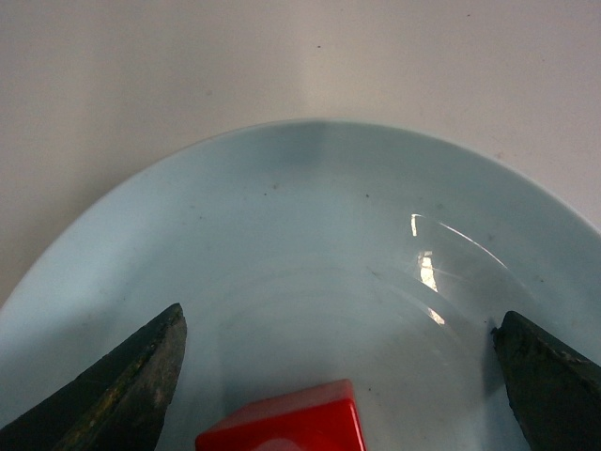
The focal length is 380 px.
hmm, the red plastic block near (283,422)... left of my hand or right? left
Give the distance from the end effector fingertips to the light blue round plate near (310,208). Use millimetres. 37 millimeters
